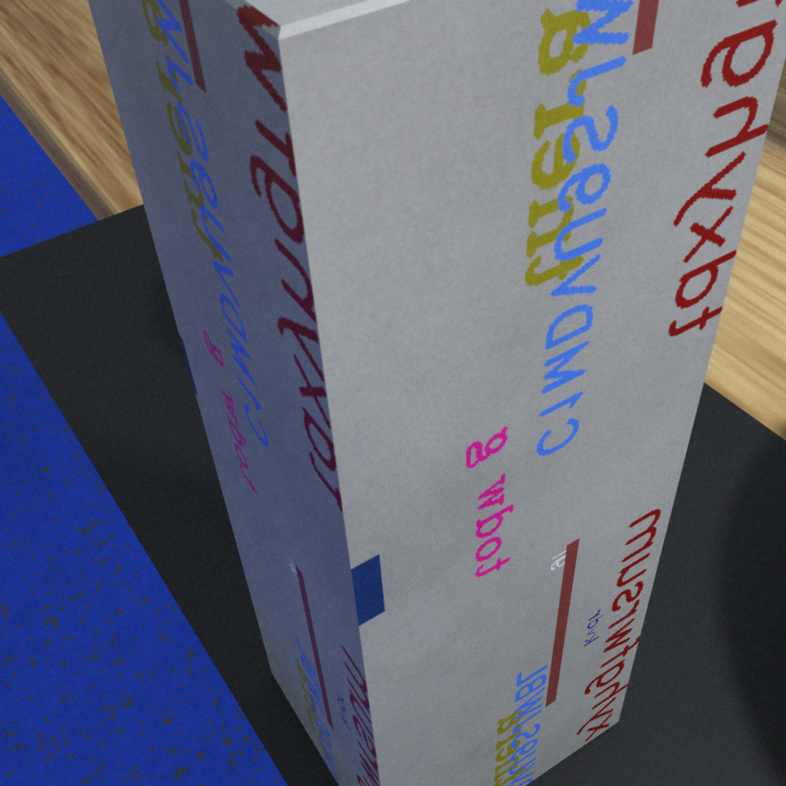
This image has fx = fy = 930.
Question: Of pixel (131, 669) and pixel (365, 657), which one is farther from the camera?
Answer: pixel (131, 669)

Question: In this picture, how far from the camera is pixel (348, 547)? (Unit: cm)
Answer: ~13.8 cm

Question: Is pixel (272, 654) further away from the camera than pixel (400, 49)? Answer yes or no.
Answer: yes

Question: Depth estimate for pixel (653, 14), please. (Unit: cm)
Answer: ~10.8 cm

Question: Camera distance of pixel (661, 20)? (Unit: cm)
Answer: ~10.9 cm

